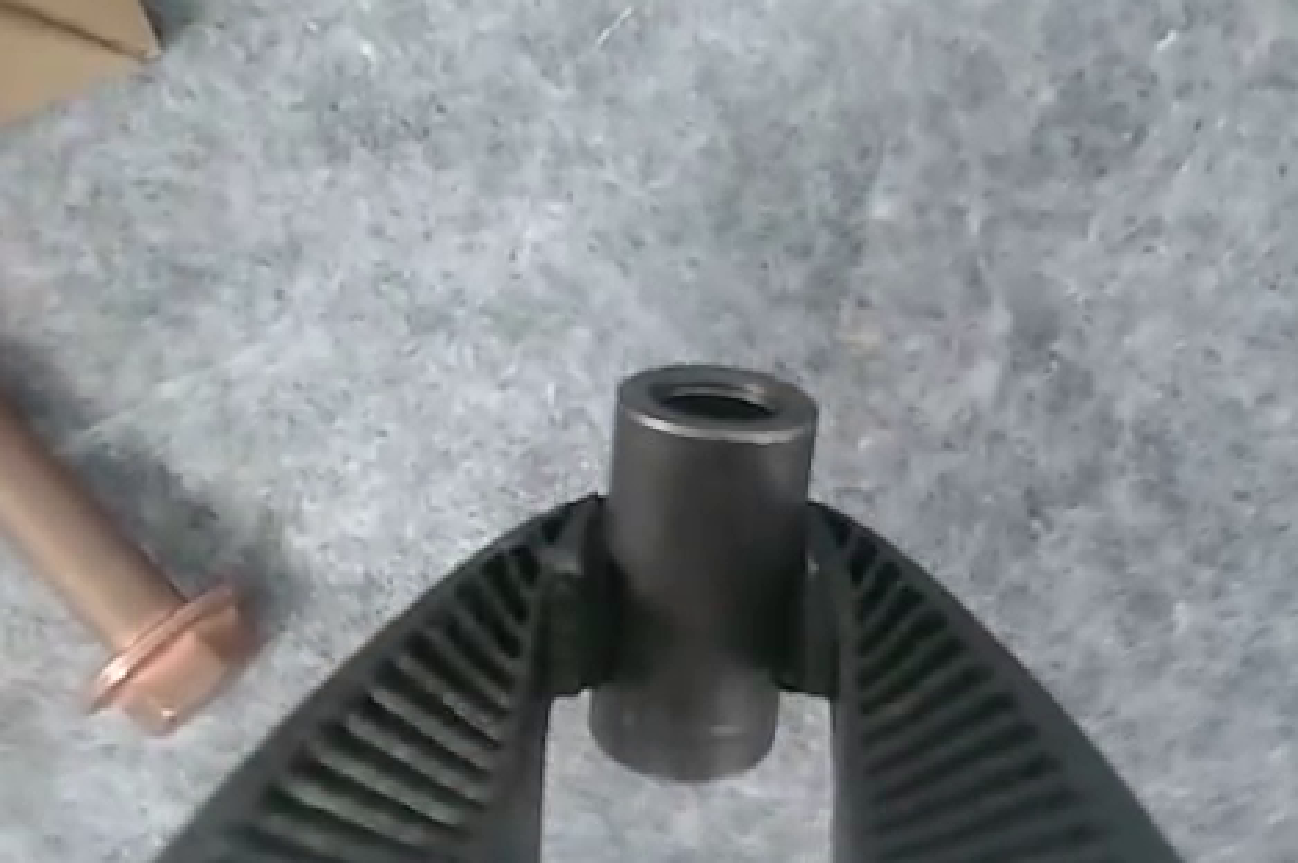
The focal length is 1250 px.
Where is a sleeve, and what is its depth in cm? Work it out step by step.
Position in the image: (712, 463)
Edge pixels: (688, 781), (724, 368)
Span in the image = √((724 − 688)² + (781 − 368)²) = 415 px
Physical span ≈ 4.1 cm
Depth = focal length × physical span ÷ span in the image = 1250 × 4.1 ÷ 415 = 12.3 cm
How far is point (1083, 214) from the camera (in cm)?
14.8
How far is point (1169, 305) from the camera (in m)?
0.149
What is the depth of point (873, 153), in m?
0.148
